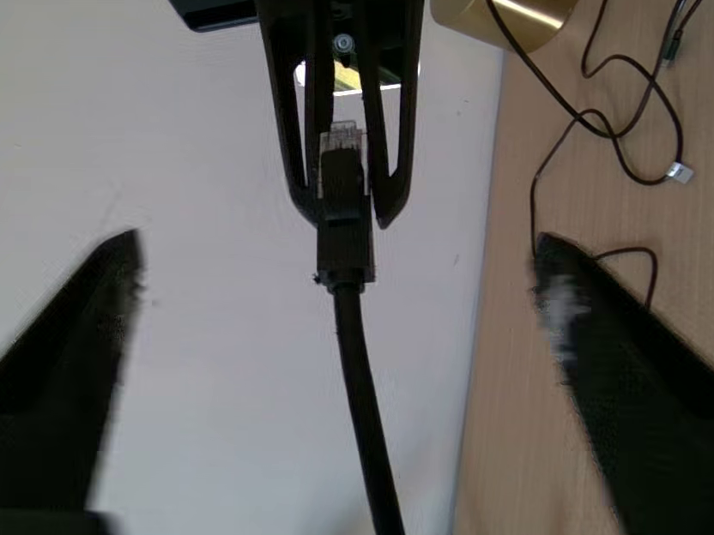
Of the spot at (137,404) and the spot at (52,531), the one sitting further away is the spot at (137,404).
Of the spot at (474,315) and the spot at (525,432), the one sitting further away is the spot at (474,315).
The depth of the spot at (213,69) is 20 in.
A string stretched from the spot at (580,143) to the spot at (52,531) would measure 21 in.
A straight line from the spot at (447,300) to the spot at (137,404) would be 12 in long.
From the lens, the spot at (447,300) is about 23 in away.
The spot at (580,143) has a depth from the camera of 20 in.
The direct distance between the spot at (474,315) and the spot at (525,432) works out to 5 in.
